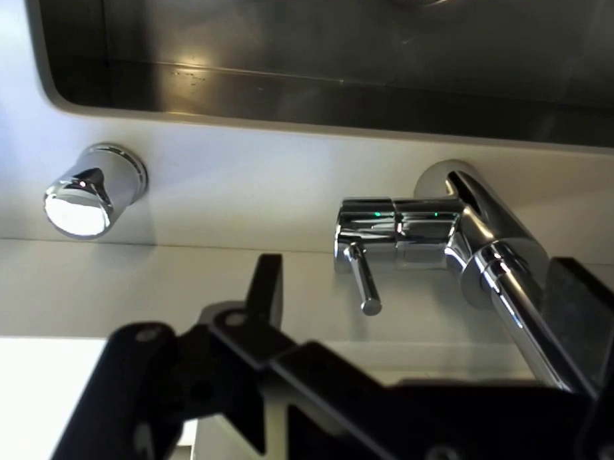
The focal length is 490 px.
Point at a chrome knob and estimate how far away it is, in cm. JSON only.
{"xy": [94, 194], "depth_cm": 28.7}
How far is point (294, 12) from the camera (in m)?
0.457
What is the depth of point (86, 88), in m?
0.356
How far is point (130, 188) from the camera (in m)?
0.323
